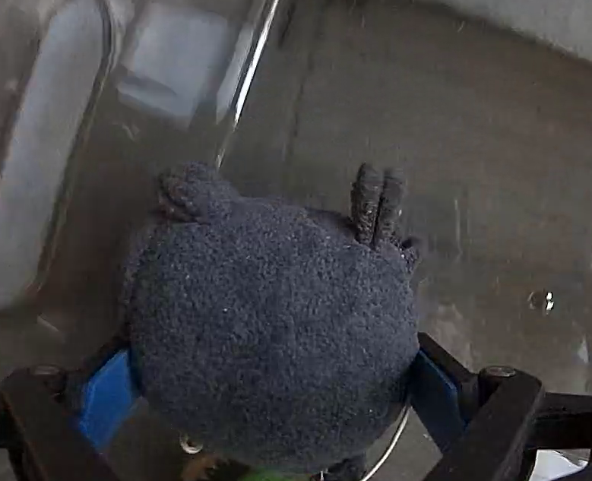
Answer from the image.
> In terms of distance from the camera, does the spot at (390, 326) exceed the spot at (499, 333)?
nope
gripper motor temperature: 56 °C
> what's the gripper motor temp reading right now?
The gripper motor is reading 56 °C.
> How far away does the dark navy plush toy at (269, 323) sit from the point where this was shot? Roughly is fine.
110 millimetres
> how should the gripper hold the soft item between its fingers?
gentle, even squeeze from both sides
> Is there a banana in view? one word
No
> At what distance from the camera does the spot at (568, 235) appear? Roughly is fine.
197 millimetres
> Please give distance of the dark navy plush toy at (269, 323) from the spot at (441, 376). Roughly is fine.
35 millimetres
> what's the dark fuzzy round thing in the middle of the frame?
a plush toy
